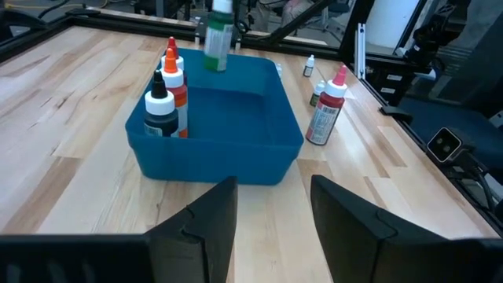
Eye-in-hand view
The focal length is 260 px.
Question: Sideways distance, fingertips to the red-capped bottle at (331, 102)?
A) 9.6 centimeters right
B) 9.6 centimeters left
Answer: A

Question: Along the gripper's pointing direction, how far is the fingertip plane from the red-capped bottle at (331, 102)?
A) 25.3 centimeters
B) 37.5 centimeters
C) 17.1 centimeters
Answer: A

